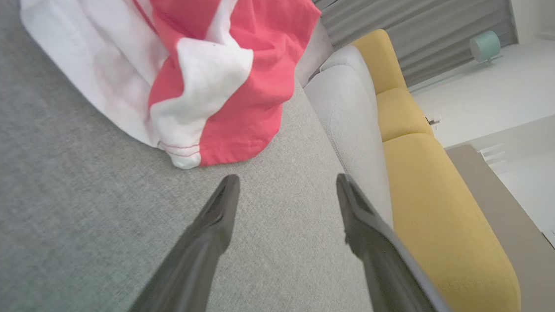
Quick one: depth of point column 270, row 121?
Its depth is about 7.8 in.
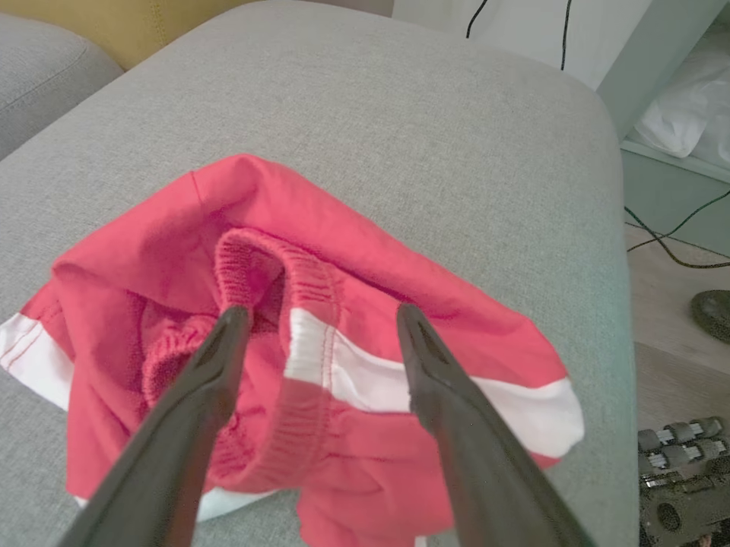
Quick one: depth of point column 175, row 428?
Its depth is about 2.6 in.
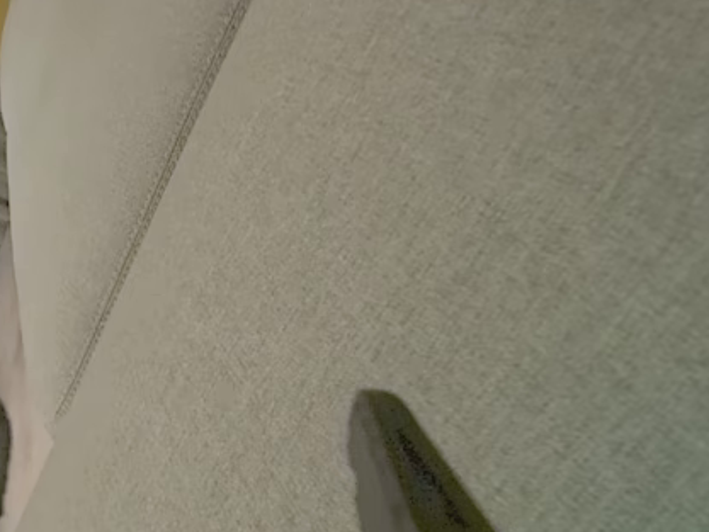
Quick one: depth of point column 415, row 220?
Its depth is about 8.6 in.
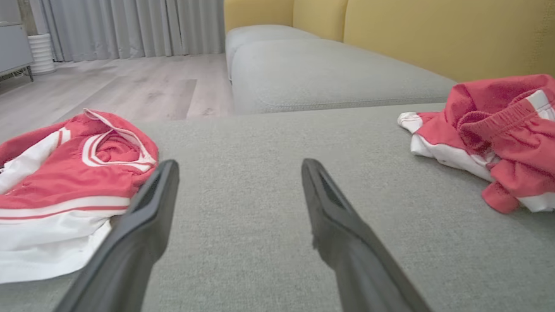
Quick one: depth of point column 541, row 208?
Its depth is about 10.2 in.
